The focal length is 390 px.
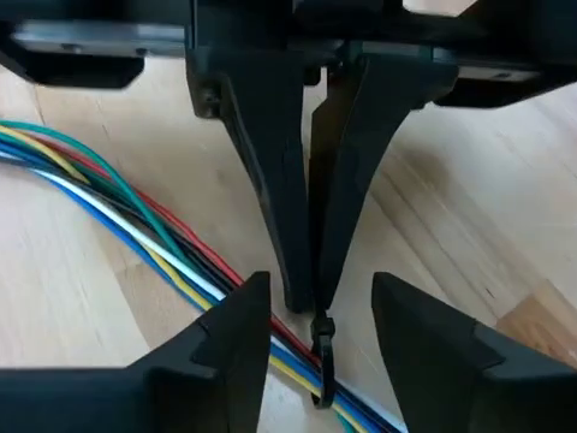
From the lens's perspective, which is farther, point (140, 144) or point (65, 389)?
point (140, 144)

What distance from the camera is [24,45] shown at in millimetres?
108

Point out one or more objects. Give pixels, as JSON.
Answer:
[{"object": "cables", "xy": [81, 181]}]

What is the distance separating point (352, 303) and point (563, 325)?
0.308ft

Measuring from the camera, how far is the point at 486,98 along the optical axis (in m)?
0.159

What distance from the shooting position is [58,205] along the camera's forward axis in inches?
5.93

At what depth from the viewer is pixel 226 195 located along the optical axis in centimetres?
16.5

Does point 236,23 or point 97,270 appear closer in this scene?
point 236,23

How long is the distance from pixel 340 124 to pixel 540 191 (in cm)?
14.5

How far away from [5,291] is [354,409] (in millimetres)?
124

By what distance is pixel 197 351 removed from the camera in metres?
0.062

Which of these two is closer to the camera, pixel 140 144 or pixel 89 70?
pixel 89 70

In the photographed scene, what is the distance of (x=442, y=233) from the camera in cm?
17.8

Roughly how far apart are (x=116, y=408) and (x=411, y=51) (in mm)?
123

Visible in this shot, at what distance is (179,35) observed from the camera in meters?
0.109

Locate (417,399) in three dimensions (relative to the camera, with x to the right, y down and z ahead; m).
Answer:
(0.025, 0.036, 0.076)

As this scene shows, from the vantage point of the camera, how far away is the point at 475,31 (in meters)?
0.126

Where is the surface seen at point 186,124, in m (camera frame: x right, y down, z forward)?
(-0.047, -0.042, 0.180)
